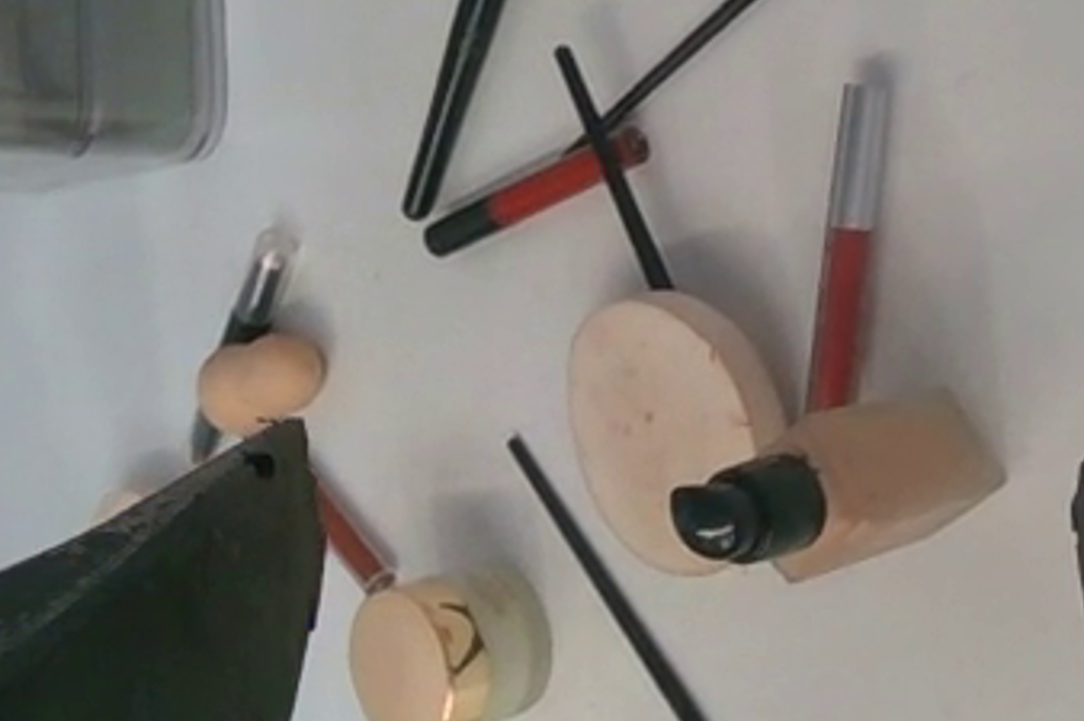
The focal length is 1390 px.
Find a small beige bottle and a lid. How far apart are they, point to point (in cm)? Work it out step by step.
Small beige bottle: pixel (877, 472), depth ≈ 33.3 cm
Lid: pixel (755, 511), depth ≈ 30.8 cm
Offset in the image plane ≈ 3.0 cm
Depth offset = 33.3 − 30.8 = 2.5 cm
Straight-line distance = √(offset in the image plane² + depth offset²) = √(3.0² + 2.5²) = 3.9 cm
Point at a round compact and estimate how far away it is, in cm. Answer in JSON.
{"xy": [678, 414], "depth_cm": 41.1}
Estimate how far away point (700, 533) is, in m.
0.311
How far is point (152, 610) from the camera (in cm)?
10.1
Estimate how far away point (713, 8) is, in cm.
42.5
